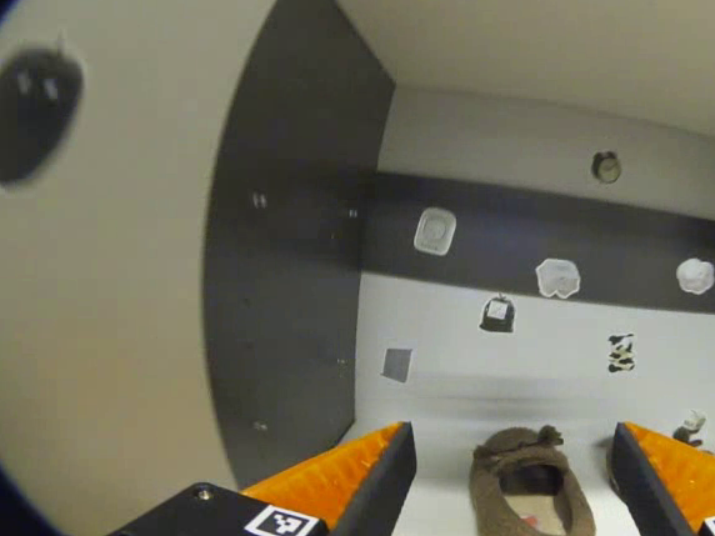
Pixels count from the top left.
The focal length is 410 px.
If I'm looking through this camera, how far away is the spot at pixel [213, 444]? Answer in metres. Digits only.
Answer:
0.167
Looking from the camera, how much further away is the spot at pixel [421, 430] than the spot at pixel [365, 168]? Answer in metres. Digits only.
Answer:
0.065
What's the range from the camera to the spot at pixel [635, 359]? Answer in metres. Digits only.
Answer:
0.337
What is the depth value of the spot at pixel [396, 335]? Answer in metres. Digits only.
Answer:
0.423
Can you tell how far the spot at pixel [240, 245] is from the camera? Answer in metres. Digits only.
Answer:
0.207
